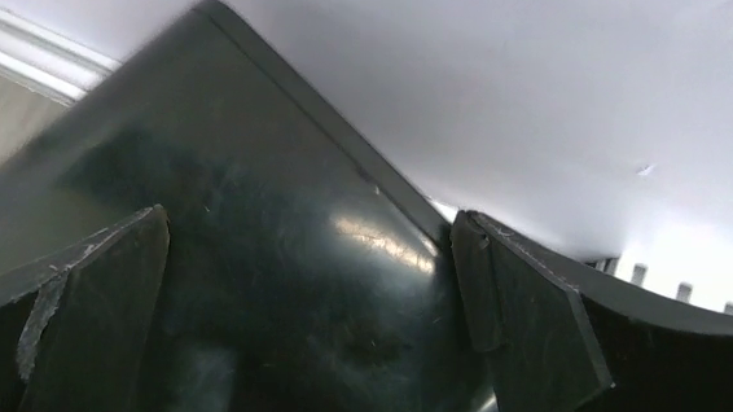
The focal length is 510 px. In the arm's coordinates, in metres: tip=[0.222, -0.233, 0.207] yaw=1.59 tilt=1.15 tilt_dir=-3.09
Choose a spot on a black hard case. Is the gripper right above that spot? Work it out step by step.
Black hard case: at (292, 294)
Spot straight below the gripper: (311, 226)
Error right in the image: about -0.005 m
Error up in the image: about -0.020 m
Image right, in the arm's axes = (cos(yaw), sin(yaw)) = (cos(1.59), sin(1.59)) = (-0.019, 1.000)
Image up, in the arm's axes = (-sin(yaw), cos(yaw)) = (-1.000, -0.019)
Move = error right * image right + error up * image up = -0.005 * (-0.019, 1.000) + (-0.020) * (-1.000, -0.019) = (0.020, -0.005) m
Target = tip + move = (0.222, -0.233) + (0.020, -0.005) = (0.242, -0.238) m
Length of the move = sqrt(0.020^2 + (-0.005)^2) = 0.021 m
Lined up (within 0.02 m)? 0.021 >= 0.02, so no
